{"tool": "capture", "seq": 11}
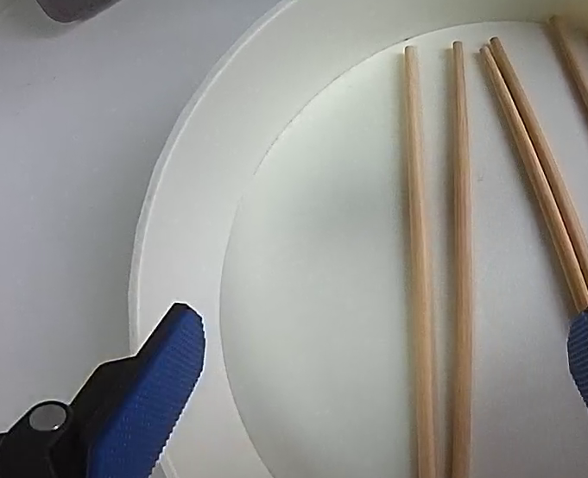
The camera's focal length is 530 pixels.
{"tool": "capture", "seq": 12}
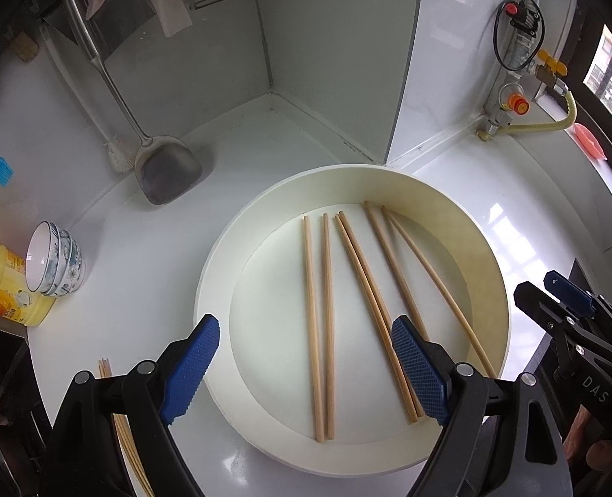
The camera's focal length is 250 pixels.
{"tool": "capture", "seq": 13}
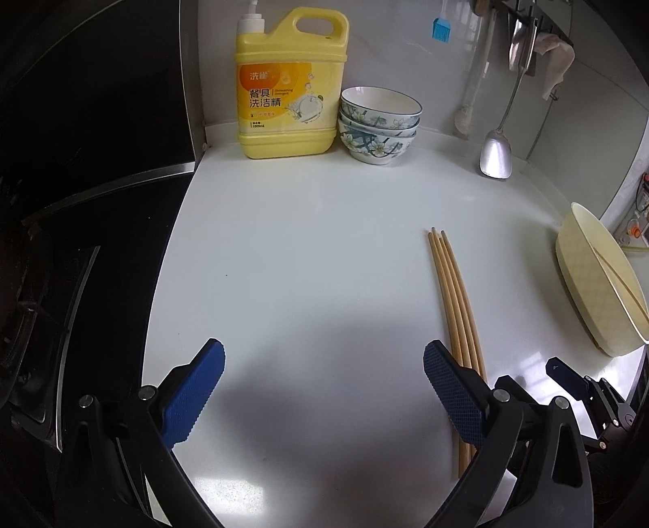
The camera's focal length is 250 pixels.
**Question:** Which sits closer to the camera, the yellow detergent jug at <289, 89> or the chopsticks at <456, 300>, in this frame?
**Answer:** the chopsticks

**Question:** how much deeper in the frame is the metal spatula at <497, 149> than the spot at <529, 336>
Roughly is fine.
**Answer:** approximately 15 centimetres

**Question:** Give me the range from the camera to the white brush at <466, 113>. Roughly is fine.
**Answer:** approximately 35 centimetres

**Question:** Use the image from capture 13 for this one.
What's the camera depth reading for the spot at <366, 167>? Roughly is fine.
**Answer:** approximately 33 centimetres

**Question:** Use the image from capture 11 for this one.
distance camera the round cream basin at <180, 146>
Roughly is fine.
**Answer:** approximately 19 centimetres

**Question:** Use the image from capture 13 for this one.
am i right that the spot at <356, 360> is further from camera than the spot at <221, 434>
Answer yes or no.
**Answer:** yes

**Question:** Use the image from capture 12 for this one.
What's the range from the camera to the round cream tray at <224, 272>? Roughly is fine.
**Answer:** approximately 23 centimetres

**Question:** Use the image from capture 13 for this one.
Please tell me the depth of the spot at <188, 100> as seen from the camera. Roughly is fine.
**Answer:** approximately 24 centimetres

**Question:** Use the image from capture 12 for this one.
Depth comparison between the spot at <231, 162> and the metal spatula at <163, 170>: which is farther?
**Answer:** the spot at <231, 162>

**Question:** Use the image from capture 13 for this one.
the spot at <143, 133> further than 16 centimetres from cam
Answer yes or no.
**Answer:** yes

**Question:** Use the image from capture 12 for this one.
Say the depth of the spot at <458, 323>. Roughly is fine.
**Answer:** approximately 23 centimetres

